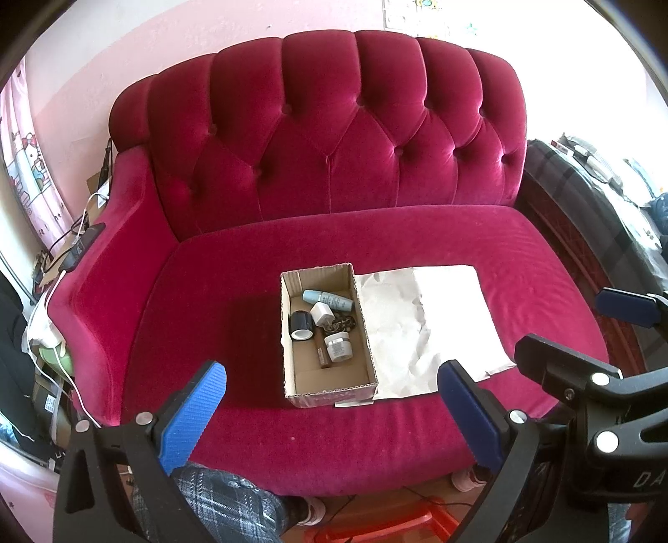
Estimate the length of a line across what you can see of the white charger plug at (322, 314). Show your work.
True size: about 4.3 cm
Edge pixels: (316, 303), (328, 326)
Apparent size = sqrt((328 - 316)^2 + (326 - 303)^2) = 26 px
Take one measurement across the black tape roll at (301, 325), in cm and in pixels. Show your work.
True size: about 5.0 cm
Edge pixels: (300, 310), (302, 340)
Apparent size = sqrt((302 - 300)^2 + (340 - 310)^2) = 30 px
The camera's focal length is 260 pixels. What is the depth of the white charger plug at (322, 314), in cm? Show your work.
Distance from the camera = focal length * true size / apparent size = 260 * 4.3 / 26 = 43.0 cm
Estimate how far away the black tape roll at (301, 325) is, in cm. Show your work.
Distance from the camera = focal length * true size / apparent size = 260 * 5.0 / 30 = 43.3 cm
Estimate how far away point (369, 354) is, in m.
0.331
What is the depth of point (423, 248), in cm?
54.1
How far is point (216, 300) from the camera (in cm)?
47.6
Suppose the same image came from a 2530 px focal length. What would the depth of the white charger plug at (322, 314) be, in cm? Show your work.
Distance from the camera = focal length * true size / apparent size = 2530 * 4.3 / 26 = 418.4 cm
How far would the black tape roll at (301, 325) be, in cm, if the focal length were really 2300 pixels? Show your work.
Distance from the camera = focal length * true size / apparent size = 2300 * 5.0 / 30 = 383.3 cm
